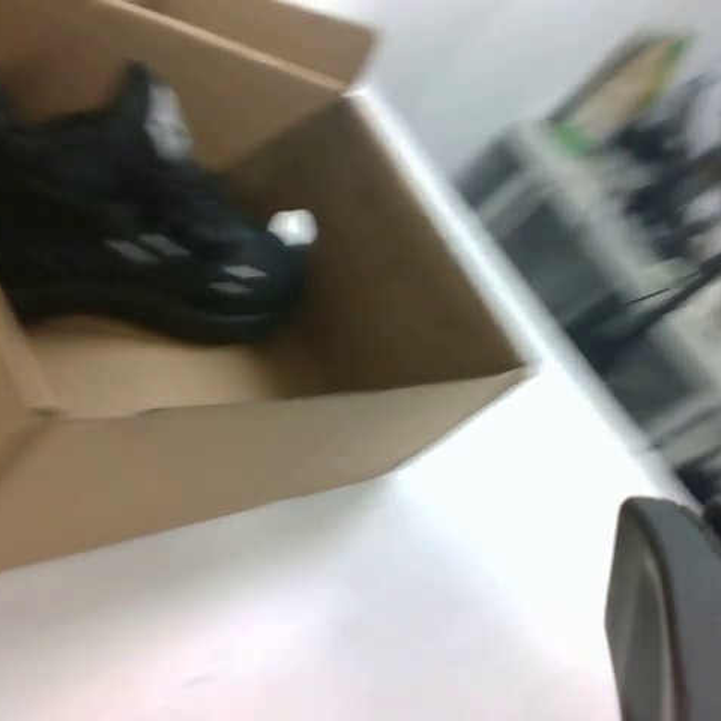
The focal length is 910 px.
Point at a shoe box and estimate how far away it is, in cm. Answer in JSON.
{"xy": [68, 436], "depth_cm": 26.8}
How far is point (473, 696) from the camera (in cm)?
50.9
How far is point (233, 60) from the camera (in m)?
0.48
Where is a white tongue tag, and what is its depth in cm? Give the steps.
Position in the image: (167, 131)
Endpoints: (151, 86), (177, 160)
Span in the image = sqrt((177 - 151)**2 + (160 - 86)**2) = 78 px
Physical span ~ 3.7 cm
Distance from the camera = focal length * physical span / span in the image = 910 * 3.7 / 78 = 43.2 cm
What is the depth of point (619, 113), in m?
1.64
